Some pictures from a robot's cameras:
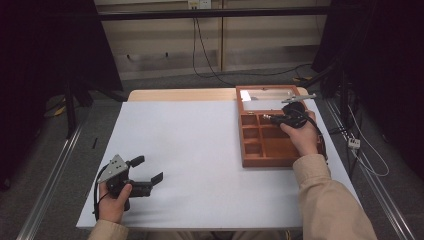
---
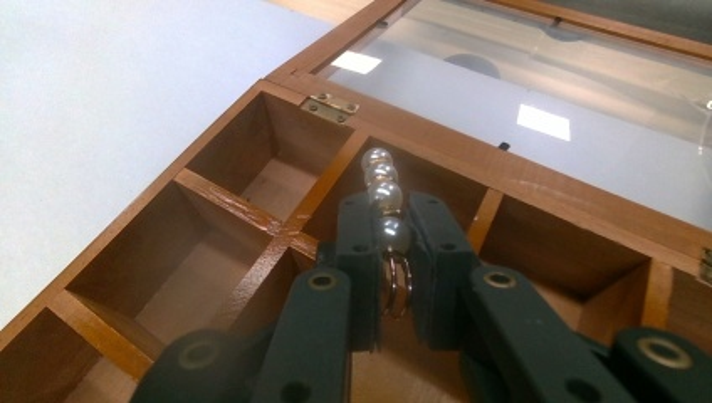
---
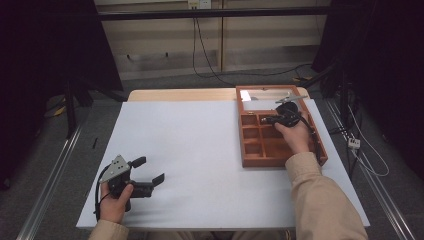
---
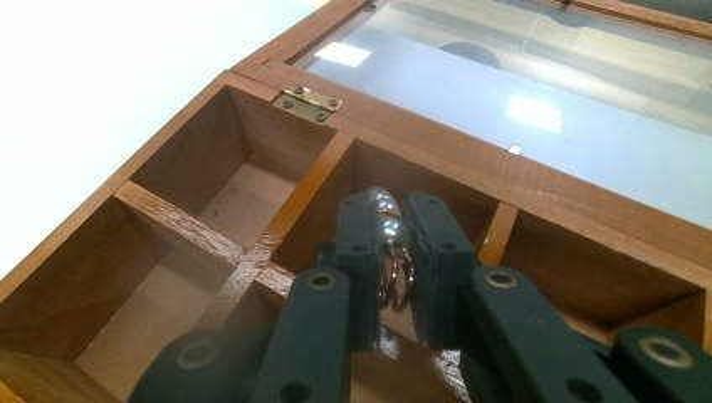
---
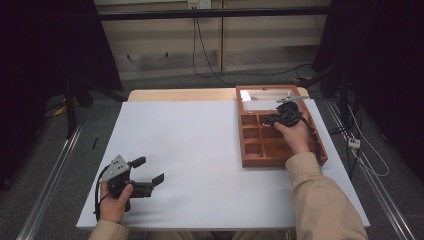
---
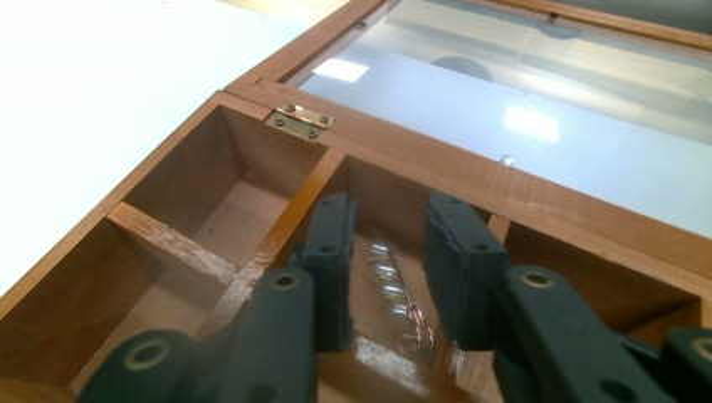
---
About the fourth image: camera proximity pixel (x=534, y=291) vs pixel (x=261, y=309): Pixel (x=534, y=291)
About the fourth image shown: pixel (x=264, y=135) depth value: 170 mm
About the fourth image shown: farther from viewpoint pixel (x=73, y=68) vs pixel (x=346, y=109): Pixel (x=73, y=68)
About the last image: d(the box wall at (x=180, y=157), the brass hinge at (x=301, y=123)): 51 mm
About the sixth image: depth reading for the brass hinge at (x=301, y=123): 150 mm
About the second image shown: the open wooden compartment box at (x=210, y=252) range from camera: 189 mm
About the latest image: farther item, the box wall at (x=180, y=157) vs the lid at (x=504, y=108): The lid
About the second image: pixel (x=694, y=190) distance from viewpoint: 200 mm
